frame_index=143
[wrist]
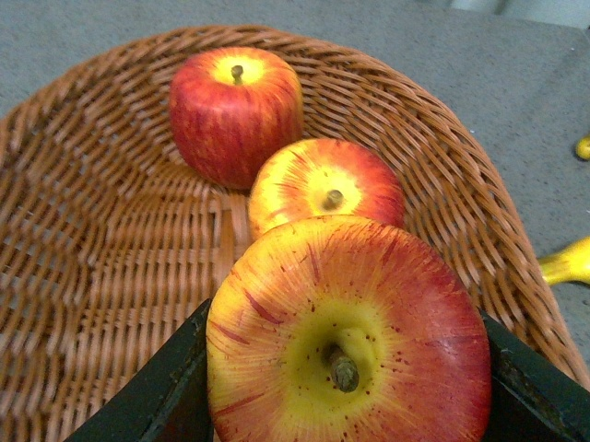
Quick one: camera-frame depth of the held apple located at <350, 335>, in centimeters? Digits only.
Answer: 7.6
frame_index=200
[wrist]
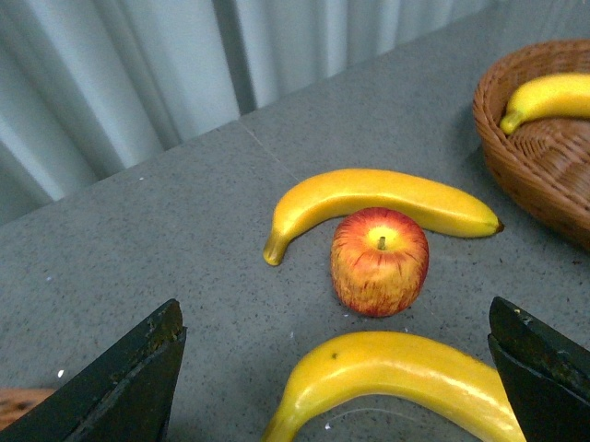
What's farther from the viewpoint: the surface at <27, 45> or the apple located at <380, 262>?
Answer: surface at <27, 45>
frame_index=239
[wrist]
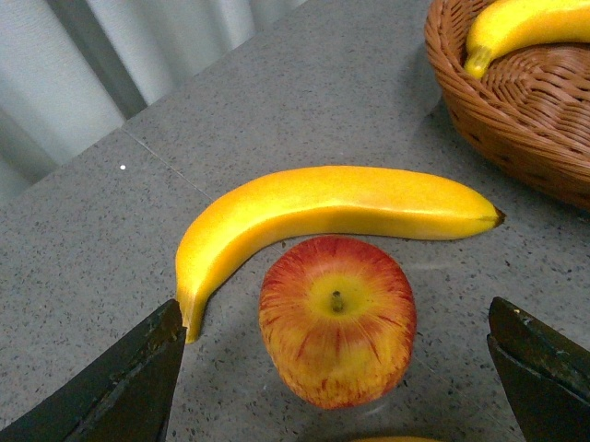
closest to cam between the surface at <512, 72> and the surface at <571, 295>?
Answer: surface at <571, 295>
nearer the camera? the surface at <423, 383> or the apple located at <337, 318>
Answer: apple located at <337, 318>
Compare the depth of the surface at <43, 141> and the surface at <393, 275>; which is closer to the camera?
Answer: surface at <393, 275>
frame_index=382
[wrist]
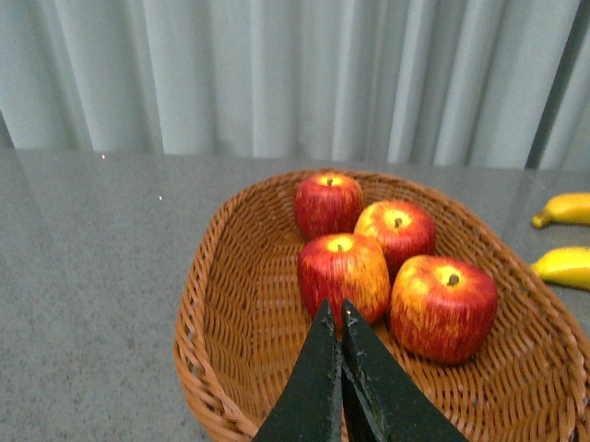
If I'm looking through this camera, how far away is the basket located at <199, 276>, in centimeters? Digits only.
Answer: 25.5
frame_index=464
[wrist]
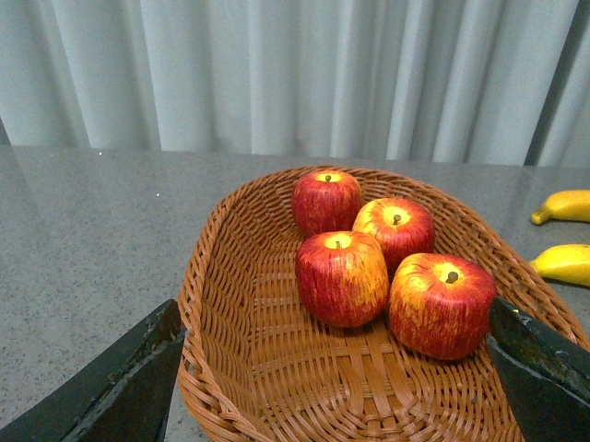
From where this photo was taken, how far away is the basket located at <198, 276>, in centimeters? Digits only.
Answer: 24.3
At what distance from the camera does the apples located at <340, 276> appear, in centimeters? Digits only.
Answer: 24.8
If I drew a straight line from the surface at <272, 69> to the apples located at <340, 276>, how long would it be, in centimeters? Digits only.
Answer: 44.6
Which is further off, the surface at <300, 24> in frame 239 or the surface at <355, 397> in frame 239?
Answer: surface at <300, 24> in frame 239
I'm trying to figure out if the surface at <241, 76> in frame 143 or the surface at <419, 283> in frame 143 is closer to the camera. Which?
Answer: surface at <419, 283> in frame 143
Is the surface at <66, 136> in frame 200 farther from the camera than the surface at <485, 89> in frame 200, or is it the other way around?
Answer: surface at <66, 136> in frame 200
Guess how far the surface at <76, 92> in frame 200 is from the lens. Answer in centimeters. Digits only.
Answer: 36.2
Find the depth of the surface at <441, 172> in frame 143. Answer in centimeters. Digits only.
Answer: 19.4
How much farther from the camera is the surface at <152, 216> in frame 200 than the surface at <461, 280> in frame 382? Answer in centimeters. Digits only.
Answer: 12.7
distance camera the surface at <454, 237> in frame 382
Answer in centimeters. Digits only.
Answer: 33.8
